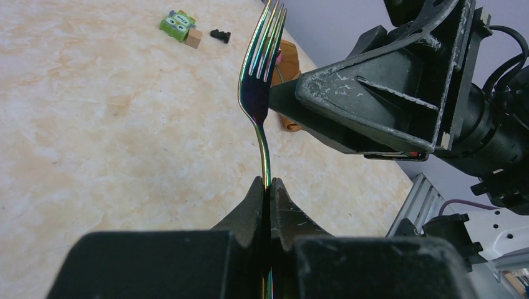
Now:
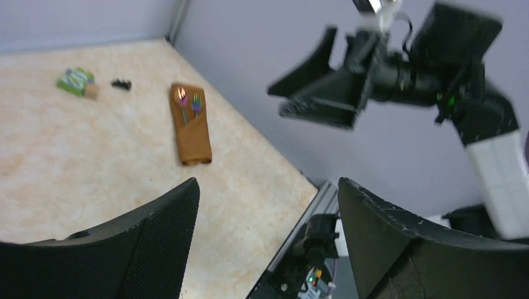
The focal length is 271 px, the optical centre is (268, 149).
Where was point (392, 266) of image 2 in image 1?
on the gripper
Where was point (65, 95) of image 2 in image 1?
[167, 38]
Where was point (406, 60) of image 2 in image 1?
moved
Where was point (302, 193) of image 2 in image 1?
[399, 184]
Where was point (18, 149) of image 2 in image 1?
[126, 89]
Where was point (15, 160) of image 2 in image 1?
[123, 100]
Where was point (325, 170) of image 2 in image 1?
[421, 162]
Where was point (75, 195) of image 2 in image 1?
[181, 149]
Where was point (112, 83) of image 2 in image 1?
[211, 33]
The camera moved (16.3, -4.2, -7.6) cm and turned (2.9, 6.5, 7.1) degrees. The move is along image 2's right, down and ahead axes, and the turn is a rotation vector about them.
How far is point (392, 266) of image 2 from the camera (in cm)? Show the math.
In image 1: it moves with the camera, so can't triangulate
Depth ~ 8.3 cm
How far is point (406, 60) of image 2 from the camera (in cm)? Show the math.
In image 1: it moved, so can't triangulate
Depth ~ 31.6 cm
